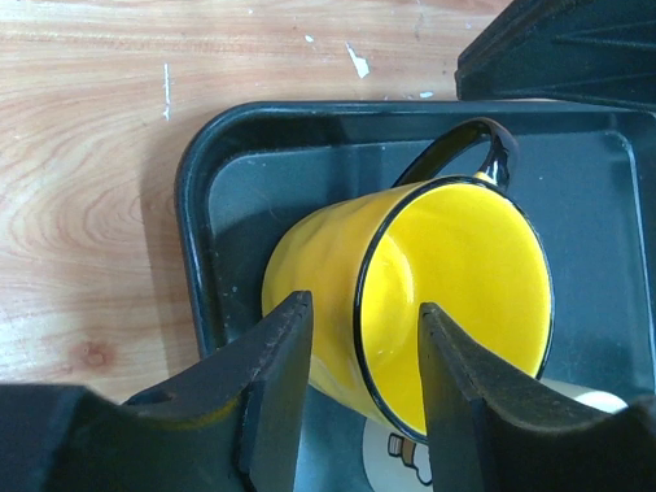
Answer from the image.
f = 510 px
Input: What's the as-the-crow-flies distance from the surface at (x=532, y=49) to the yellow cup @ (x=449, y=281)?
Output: 10.5 cm
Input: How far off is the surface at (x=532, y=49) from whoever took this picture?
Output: 14.9 cm
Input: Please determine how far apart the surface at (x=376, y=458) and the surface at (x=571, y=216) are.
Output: 19.9 cm
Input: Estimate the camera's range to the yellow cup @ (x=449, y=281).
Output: 22.1 cm
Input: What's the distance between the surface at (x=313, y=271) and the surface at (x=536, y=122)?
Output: 18.9 cm
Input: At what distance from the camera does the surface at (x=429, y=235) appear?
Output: 21.6 cm
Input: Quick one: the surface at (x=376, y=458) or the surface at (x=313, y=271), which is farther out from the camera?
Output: the surface at (x=376, y=458)
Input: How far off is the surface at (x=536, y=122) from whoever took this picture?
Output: 28.7 cm
